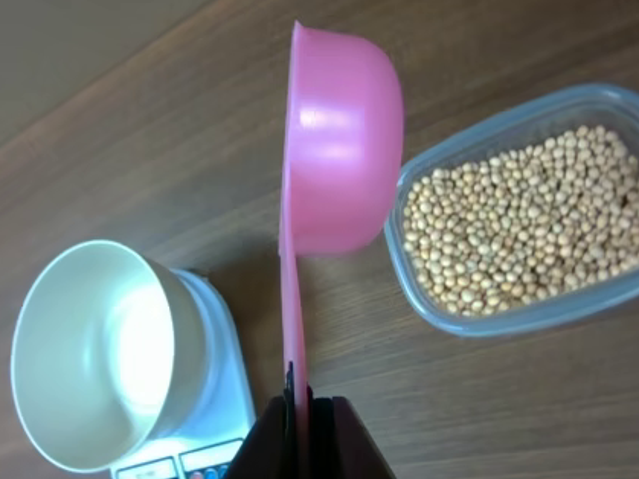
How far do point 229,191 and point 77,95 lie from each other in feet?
0.90

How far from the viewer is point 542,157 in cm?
31.1

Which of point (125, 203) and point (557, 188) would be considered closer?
point (557, 188)

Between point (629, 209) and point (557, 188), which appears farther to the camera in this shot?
point (557, 188)

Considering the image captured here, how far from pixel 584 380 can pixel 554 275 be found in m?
0.08

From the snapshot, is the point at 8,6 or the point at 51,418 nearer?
the point at 51,418

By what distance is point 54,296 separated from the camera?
1.331 feet

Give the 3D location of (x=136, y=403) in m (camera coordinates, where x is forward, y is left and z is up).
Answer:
(0.414, 0.155, -0.139)

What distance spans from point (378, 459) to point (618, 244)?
0.27 metres

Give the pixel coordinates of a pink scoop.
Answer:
(339, 139)

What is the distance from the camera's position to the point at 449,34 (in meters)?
0.40

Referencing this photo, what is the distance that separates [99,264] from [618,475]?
1.282ft

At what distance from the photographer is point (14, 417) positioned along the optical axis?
0.53 metres

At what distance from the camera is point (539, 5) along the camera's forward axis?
1.208 ft

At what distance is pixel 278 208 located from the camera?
1.427 feet

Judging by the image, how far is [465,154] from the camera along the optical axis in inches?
12.05

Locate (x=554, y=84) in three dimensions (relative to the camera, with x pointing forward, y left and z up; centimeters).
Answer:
(35.4, -16.8, 11.1)

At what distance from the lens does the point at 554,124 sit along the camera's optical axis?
0.969 ft
